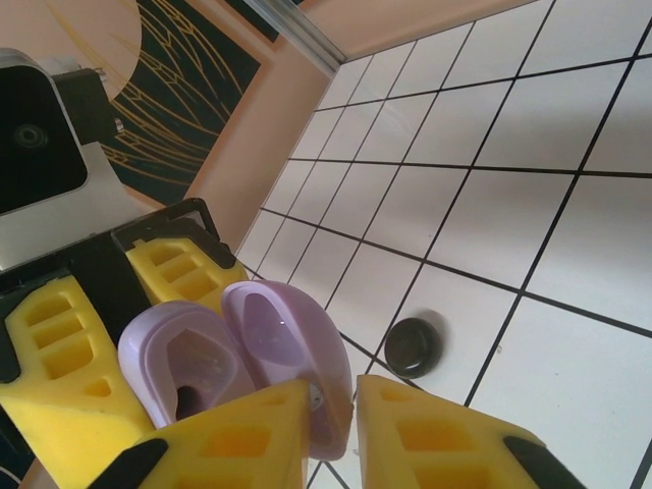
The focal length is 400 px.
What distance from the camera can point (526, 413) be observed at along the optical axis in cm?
25.2

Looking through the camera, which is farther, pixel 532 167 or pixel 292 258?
pixel 292 258

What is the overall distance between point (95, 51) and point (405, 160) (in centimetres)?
50.5

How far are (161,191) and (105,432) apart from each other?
66.4cm

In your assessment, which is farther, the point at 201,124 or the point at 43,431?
the point at 201,124

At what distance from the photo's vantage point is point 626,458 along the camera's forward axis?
20.8 centimetres

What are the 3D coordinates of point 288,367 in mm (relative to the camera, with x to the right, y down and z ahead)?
(-8, 27, 93)

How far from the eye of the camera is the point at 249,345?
0.097 meters

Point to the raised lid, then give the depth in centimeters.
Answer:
(280,342), 9.4 centimeters

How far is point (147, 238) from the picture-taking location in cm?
13.8

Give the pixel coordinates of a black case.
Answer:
(412, 346)

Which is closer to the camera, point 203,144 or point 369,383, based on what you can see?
point 369,383

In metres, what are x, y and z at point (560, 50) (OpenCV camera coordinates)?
(0.213, -0.180, 0.361)

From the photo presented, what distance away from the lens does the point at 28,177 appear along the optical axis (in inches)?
4.91

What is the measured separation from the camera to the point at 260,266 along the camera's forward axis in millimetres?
620

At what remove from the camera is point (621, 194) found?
0.268 meters

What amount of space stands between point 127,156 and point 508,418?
65.0 cm

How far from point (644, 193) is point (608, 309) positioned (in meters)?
0.081

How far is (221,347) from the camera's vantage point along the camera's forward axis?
3.51 inches
